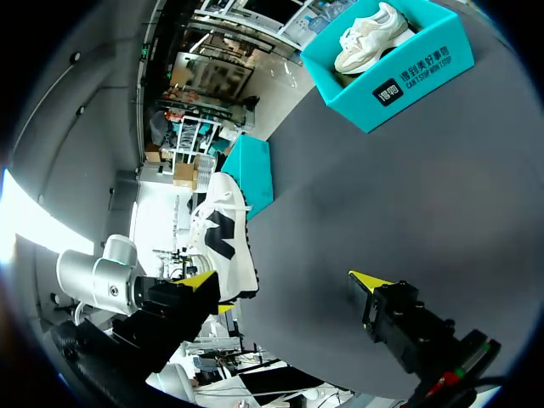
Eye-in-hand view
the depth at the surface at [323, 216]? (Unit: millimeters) 469 millimeters.
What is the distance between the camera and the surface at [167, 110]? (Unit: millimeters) 2383 millimeters.
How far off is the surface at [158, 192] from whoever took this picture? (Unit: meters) 4.135 meters.
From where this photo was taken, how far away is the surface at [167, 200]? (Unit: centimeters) 420.3 centimeters.
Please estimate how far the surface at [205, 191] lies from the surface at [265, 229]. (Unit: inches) 98.7 inches.
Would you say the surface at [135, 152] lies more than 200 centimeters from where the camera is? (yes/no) Yes.
